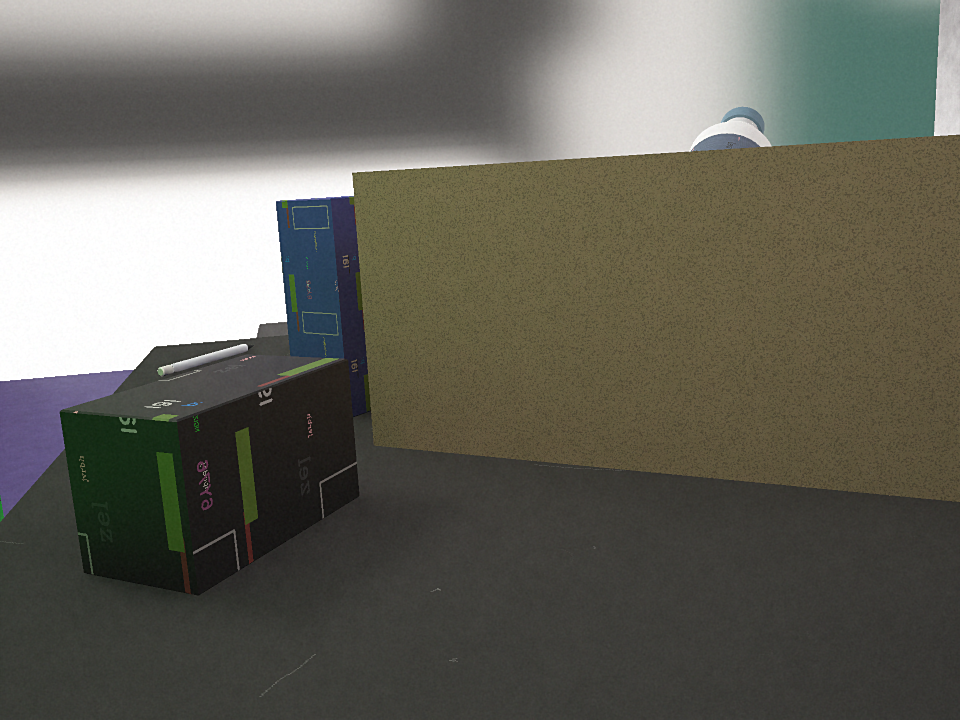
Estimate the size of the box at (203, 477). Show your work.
Physical span ≈ 13.6 cm
Endpoints: (72, 497), (355, 454)
Span in pixels = √((355 − 72)² + (497 − 454)²) = 286 px
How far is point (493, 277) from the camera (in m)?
0.505
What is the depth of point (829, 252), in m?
0.425
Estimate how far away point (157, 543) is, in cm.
37.0
